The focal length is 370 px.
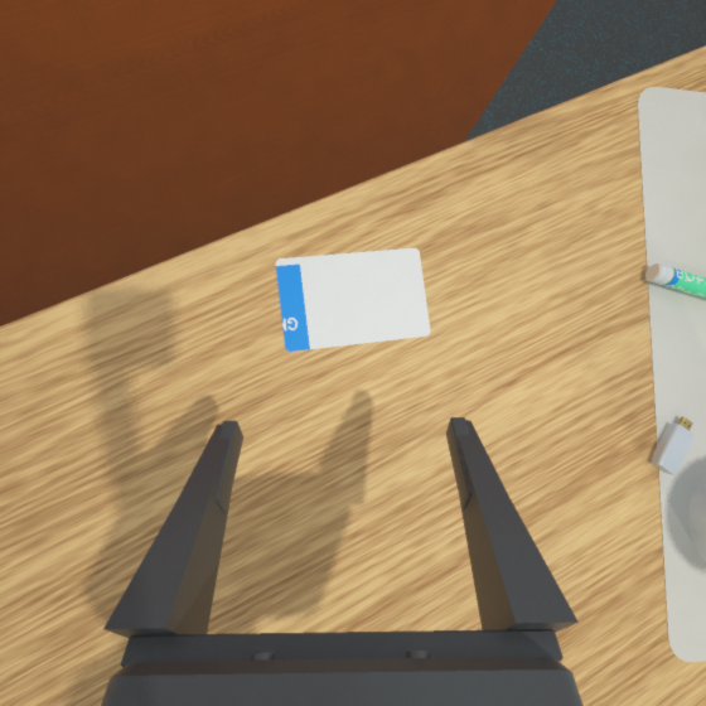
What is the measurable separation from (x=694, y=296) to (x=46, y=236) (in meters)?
0.840

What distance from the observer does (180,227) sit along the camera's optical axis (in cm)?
77.5

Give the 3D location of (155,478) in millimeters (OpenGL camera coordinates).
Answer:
(-105, -67, -197)

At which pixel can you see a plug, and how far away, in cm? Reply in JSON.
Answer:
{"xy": [673, 446], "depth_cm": 22.7}

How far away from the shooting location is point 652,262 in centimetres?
24.4

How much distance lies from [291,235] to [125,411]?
0.133 meters

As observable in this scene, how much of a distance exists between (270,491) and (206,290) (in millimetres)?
117

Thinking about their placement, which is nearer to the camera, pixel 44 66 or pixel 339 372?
pixel 339 372

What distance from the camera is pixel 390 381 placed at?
0.217 metres

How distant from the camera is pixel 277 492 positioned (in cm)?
20.4

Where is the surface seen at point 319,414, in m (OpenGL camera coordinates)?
(-0.019, -0.035, -0.210)

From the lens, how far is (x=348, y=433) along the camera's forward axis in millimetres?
211

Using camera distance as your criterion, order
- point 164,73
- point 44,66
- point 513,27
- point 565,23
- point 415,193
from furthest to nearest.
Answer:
point 565,23, point 513,27, point 164,73, point 44,66, point 415,193

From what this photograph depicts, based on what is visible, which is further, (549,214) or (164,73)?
(164,73)

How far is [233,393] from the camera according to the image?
20.5cm

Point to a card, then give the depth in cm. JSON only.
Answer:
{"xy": [352, 299], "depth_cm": 21.7}

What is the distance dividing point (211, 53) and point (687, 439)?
599 mm

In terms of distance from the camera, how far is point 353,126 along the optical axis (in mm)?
713

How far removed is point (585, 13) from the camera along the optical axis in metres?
1.173
